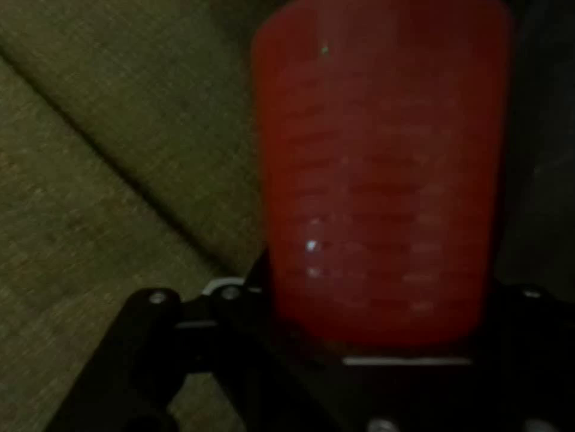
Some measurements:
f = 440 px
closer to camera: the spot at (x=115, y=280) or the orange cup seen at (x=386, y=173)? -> the orange cup seen at (x=386, y=173)
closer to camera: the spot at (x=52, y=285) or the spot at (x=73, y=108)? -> the spot at (x=52, y=285)
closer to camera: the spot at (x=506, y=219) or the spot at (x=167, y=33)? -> the spot at (x=506, y=219)
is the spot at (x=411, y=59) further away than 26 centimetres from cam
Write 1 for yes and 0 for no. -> 0
